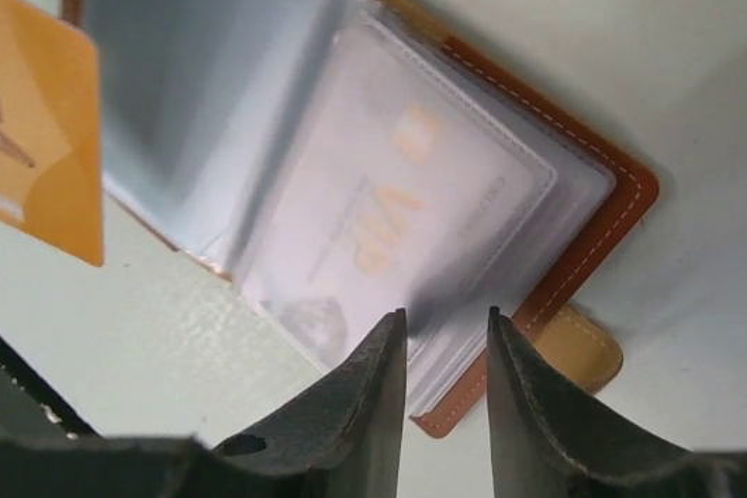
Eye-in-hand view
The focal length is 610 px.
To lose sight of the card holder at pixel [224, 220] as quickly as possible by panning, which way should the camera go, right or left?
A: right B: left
A
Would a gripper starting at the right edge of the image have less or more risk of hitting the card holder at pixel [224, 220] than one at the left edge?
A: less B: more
A
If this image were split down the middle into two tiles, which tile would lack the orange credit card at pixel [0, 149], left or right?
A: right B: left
A
